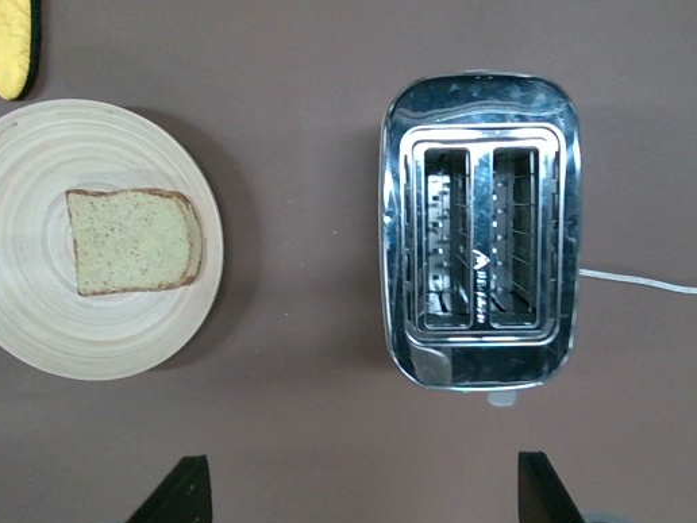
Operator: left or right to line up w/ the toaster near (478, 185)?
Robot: right
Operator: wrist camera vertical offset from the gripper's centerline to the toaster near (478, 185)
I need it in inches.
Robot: 3.9 up
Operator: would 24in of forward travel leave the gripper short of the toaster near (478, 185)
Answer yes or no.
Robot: no
